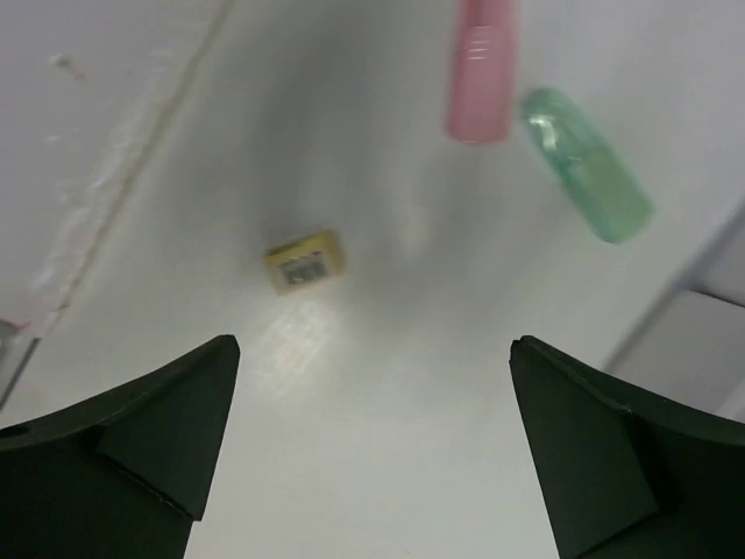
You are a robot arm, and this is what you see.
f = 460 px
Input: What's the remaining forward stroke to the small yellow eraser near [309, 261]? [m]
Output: 0.072 metres.
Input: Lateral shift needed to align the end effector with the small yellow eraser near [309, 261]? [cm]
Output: Roughly 3.1 centimetres left.
